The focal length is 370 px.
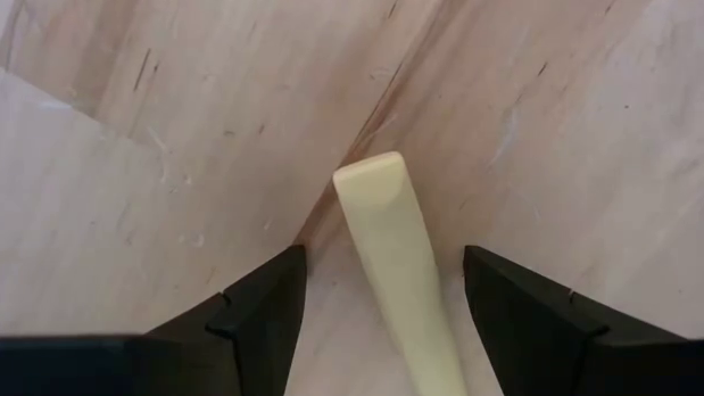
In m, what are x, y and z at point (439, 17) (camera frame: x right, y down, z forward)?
(0.022, -0.046, 0.093)

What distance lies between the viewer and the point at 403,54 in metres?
0.095

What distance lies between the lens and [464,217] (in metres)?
0.105

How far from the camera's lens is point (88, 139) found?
0.100m

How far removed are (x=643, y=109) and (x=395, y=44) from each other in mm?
70

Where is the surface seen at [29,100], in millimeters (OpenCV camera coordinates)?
(-86, -26, 97)

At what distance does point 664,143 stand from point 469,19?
6.5 centimetres

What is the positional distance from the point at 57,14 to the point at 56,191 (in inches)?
1.84

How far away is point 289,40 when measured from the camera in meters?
0.094

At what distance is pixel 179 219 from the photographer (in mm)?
105

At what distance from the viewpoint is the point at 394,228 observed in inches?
3.75

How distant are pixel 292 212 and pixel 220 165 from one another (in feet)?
0.078

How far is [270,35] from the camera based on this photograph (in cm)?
9.4

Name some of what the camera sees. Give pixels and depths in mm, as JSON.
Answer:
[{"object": "pale yellow handle", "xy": [396, 266], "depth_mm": 98}]

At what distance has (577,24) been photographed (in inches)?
3.69
